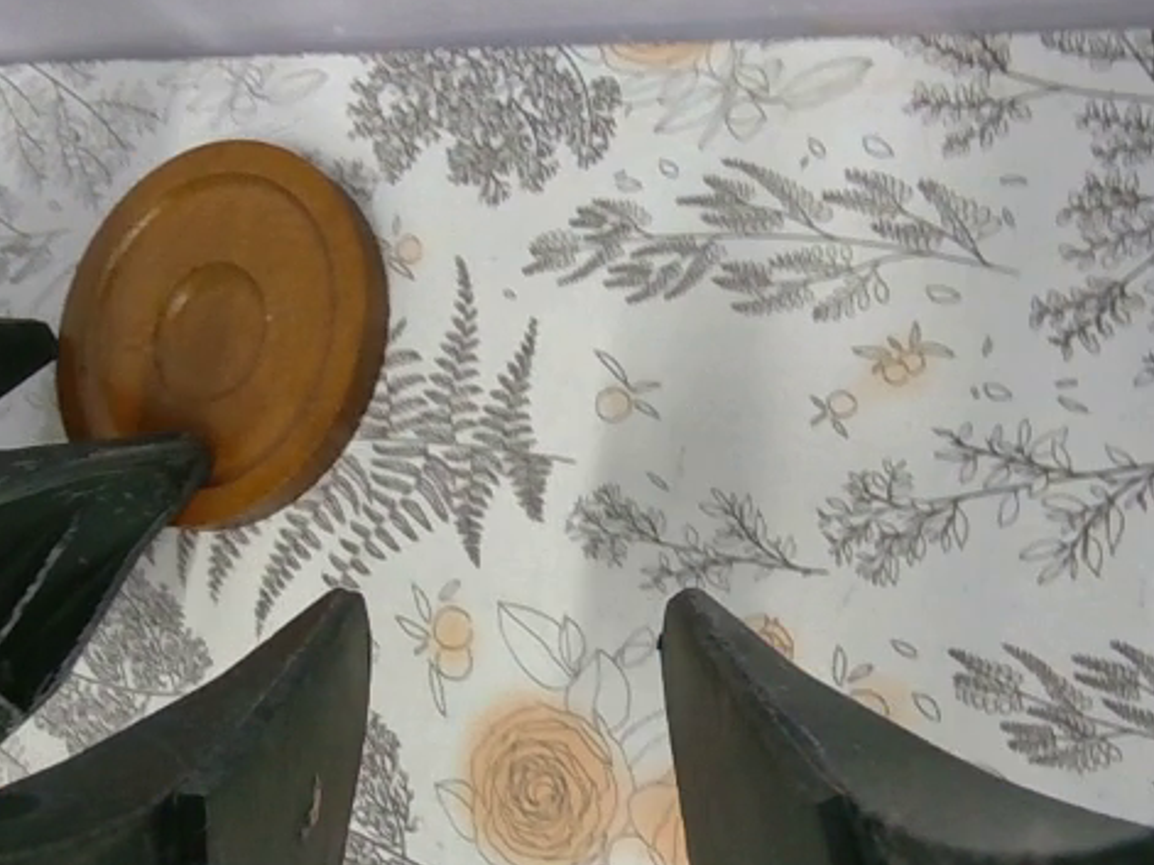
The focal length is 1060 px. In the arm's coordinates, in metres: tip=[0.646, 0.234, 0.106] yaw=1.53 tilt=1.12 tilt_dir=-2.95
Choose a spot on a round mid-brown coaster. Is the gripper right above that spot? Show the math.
Round mid-brown coaster: at (224, 312)
Going straight down, the gripper lands at: (698, 640)
Offset right in the picture ~ -0.130 m
Offset up in the picture ~ 0.093 m
Picture right, in the arm's axes = (cos(yaw), sin(yaw)) = (cos(1.53), sin(1.53)) = (0.041, 0.999)
Picture up, in the arm's axes = (-sin(yaw), cos(yaw)) = (-0.999, 0.041)
Move = offset right * picture right + offset up * picture up = -0.130 * (0.041, 0.999) + 0.093 * (-0.999, 0.041) = (-0.098, -0.126) m
Target = tip + move = (0.646, 0.234) + (-0.098, -0.126) = (0.548, 0.108) m
Distance to move = sqrt((-0.098)**2 + (-0.126)**2) = 0.160 m
Lined up (within 0.02 m)? 0.160 >= 0.02, so no
